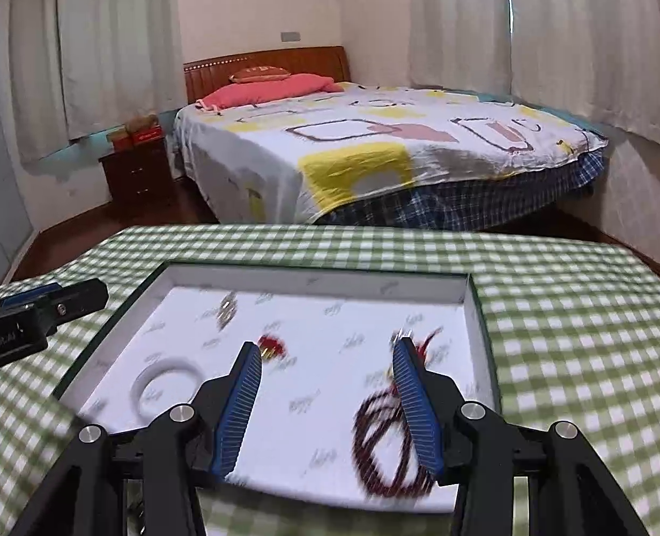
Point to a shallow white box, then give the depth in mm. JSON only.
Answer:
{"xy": [472, 316], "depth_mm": 262}

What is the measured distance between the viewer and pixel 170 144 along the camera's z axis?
2077 mm

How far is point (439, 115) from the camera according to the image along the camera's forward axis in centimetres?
92.2

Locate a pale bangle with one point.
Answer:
[165,378]

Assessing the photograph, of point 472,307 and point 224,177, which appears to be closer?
point 472,307

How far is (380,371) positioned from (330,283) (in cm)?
10.6

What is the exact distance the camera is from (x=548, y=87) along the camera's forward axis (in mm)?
1122

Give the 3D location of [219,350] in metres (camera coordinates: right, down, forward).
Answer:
(-0.098, 0.073, 0.273)

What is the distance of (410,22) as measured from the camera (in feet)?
5.71

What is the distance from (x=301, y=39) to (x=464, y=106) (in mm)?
1837

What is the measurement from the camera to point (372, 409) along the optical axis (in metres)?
0.21

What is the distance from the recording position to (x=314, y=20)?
7.294 feet

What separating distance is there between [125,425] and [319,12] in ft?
10.06

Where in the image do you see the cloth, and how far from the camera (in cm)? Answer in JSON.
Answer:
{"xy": [592, 337], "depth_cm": 23.8}

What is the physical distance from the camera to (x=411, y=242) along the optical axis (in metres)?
0.44

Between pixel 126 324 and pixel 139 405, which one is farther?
pixel 126 324

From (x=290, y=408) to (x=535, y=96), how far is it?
1.72 m

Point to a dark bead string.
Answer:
[391, 450]

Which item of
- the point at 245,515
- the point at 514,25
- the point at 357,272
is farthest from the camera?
the point at 514,25

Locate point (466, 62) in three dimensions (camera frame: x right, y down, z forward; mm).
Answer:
(758, -1140, 1452)

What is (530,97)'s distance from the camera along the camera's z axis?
4.092ft
